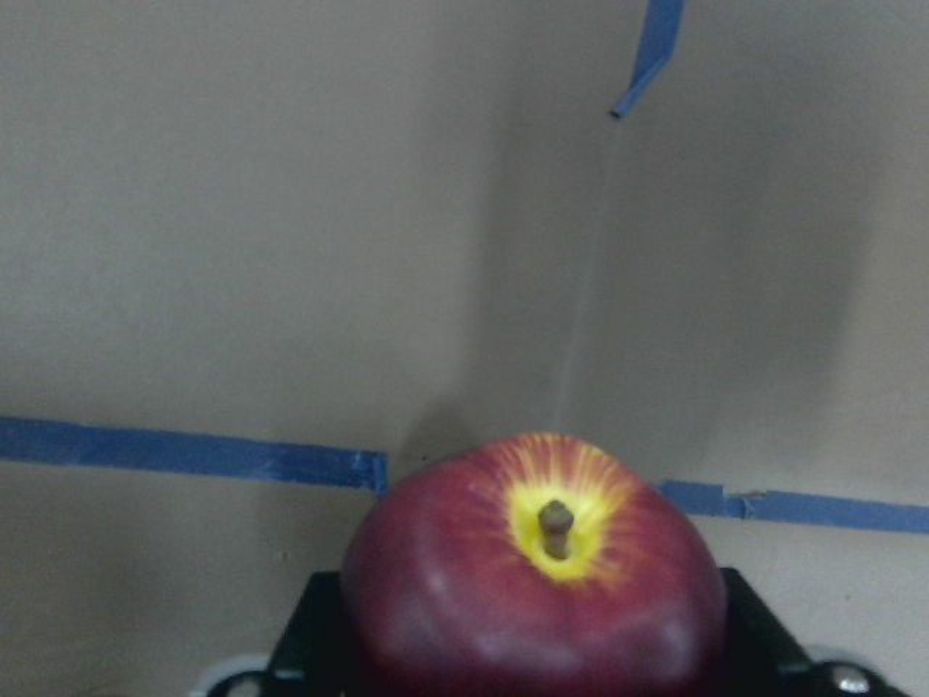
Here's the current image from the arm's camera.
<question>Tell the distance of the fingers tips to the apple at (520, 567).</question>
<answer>about 0.038 m</answer>
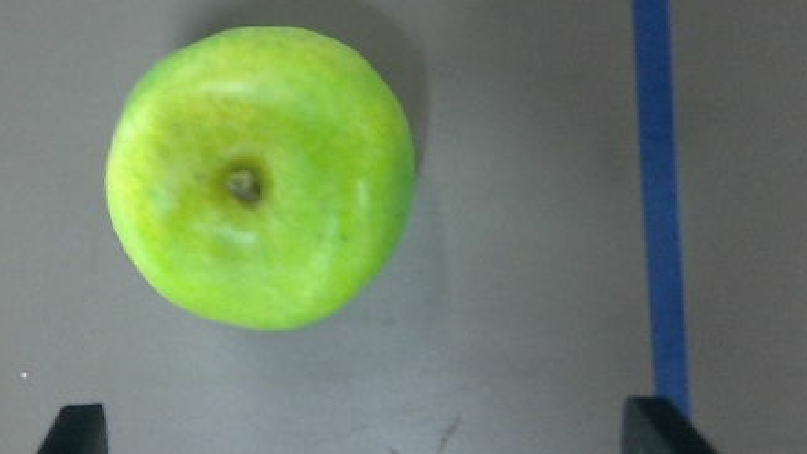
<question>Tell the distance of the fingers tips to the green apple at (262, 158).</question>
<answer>about 0.067 m</answer>
